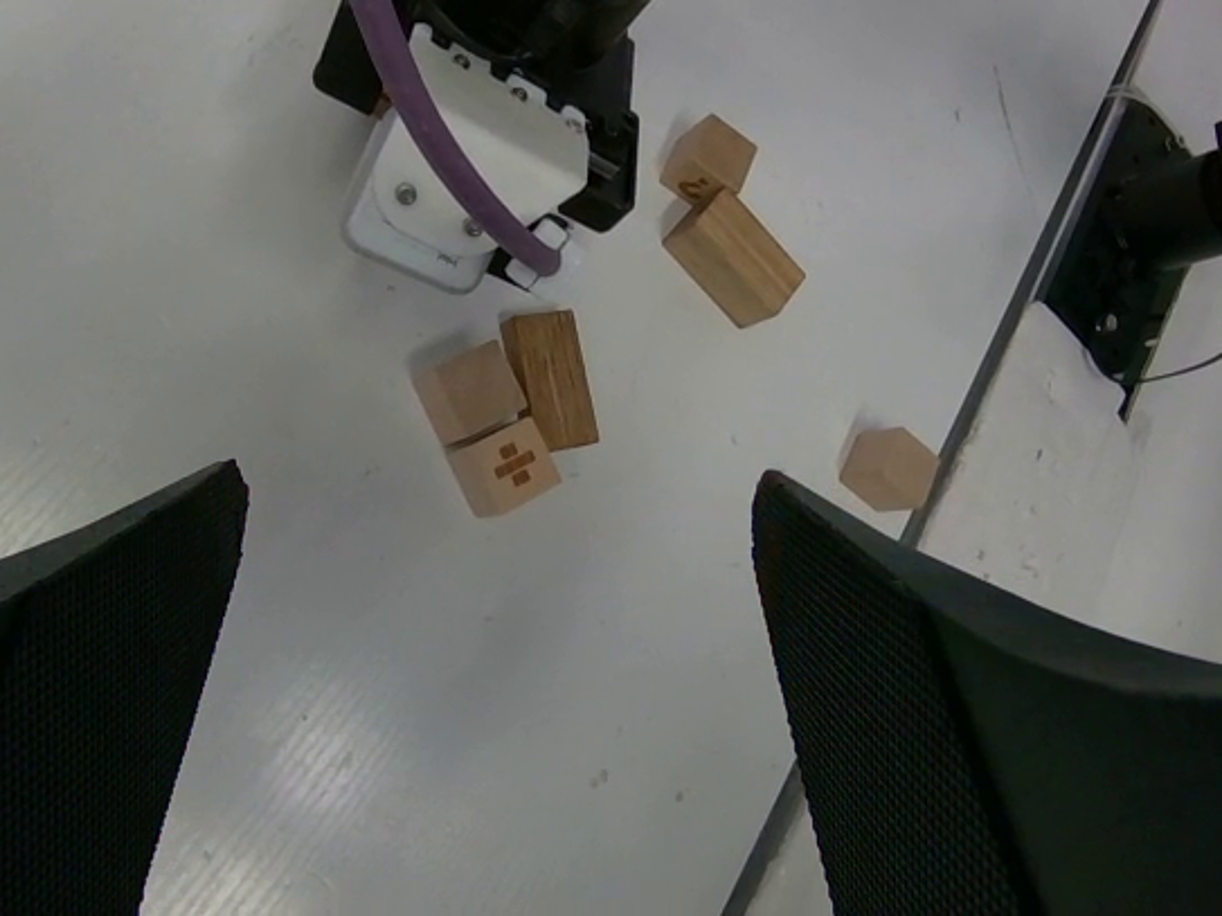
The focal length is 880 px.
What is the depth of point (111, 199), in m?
0.332
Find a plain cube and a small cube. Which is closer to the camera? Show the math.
Plain cube: at (469, 392), depth ≈ 34.8 cm
Small cube: at (887, 471), depth ≈ 43.3 cm
Depths: 34.8 < 43.3
Answer: plain cube
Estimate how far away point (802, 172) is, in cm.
47.5
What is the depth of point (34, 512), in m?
0.304
